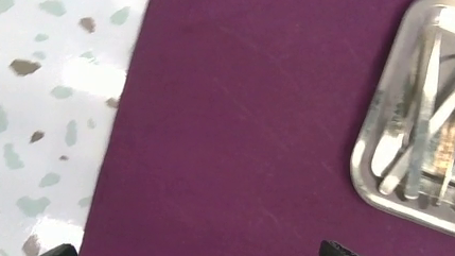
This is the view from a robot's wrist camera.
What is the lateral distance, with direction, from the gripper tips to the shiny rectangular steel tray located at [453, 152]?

Right by 18.5 cm.

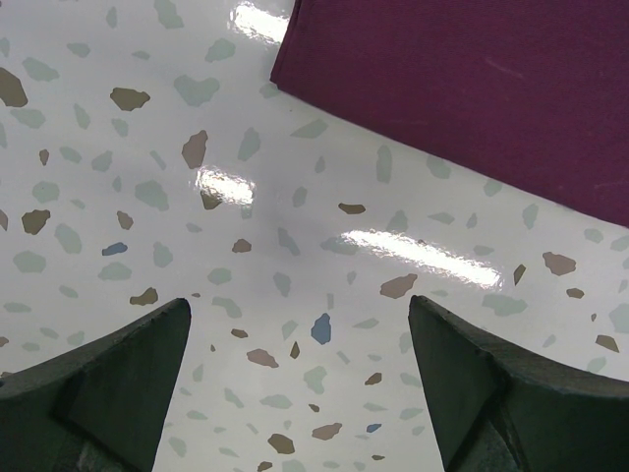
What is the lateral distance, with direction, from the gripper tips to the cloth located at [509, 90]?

Right by 9.8 cm.

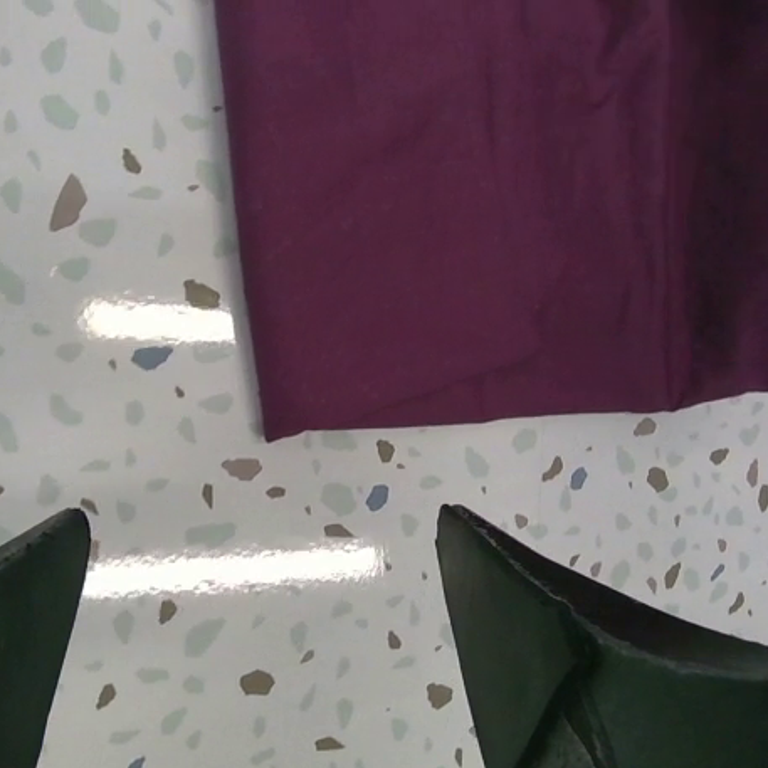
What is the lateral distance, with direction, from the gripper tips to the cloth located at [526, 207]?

Right by 13.4 cm.

